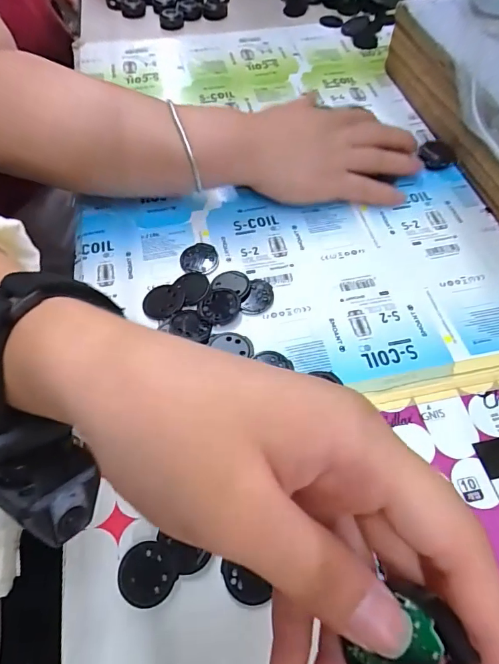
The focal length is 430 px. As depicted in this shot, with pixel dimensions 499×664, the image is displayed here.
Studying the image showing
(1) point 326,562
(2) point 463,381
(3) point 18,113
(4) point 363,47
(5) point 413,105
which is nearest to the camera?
(1) point 326,562

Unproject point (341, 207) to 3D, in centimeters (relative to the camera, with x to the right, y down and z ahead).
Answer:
(7.7, -10.4, 36.1)

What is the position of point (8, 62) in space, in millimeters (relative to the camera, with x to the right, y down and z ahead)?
(-165, -185, 295)

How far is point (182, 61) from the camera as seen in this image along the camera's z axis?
0.512 metres

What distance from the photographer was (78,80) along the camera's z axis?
0.311 metres

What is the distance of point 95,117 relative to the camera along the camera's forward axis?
1.012ft

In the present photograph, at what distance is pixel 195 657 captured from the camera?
0.672ft

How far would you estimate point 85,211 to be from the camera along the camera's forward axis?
37.1 cm

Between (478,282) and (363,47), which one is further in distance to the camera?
(363,47)

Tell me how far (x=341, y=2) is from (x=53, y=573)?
0.688m

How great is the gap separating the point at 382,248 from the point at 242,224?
4.53 inches

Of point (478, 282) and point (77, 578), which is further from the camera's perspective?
point (478, 282)

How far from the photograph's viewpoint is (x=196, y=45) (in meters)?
0.530

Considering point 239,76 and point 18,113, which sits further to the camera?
point 239,76

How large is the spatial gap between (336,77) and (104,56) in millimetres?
277

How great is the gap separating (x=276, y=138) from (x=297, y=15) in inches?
13.85

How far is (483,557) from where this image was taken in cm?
9.9

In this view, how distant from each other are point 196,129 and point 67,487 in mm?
269

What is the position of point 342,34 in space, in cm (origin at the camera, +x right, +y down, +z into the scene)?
(11.4, -36.7, 53.1)

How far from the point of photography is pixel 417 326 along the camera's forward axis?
0.992 ft

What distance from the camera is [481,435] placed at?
0.262 m

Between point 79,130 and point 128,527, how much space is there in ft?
0.892

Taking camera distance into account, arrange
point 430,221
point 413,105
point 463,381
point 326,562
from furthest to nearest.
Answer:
point 413,105, point 430,221, point 463,381, point 326,562
